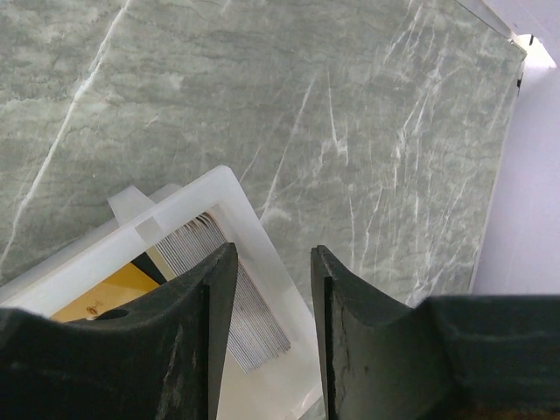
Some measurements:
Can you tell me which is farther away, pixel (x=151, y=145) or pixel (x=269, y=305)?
pixel (x=151, y=145)

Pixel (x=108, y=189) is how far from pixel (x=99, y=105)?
4.2 centimeters

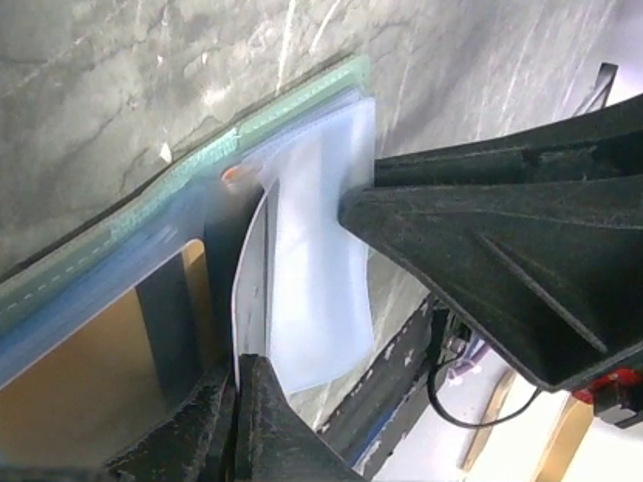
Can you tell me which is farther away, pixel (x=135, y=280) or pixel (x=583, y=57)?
pixel (x=583, y=57)

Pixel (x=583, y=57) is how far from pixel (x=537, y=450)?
59.2 centimeters

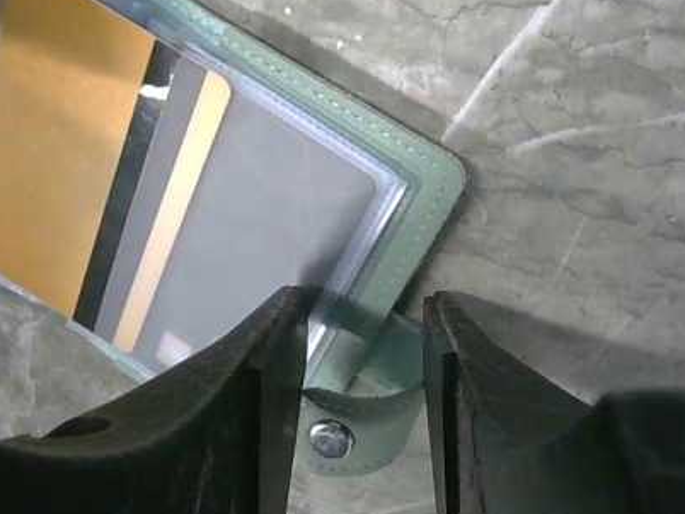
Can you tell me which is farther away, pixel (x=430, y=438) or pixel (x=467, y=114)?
pixel (x=430, y=438)

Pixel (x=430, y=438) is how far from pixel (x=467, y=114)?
7.4 centimeters

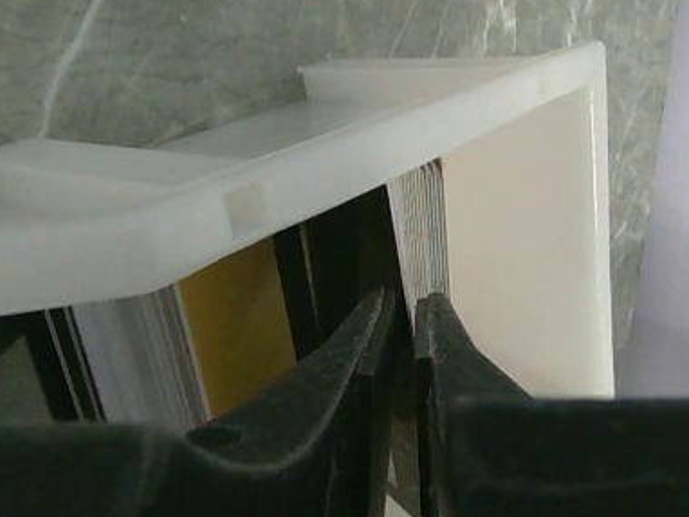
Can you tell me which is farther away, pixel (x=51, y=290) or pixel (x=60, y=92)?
pixel (x=60, y=92)

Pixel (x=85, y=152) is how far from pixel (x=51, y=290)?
5.0 centimeters

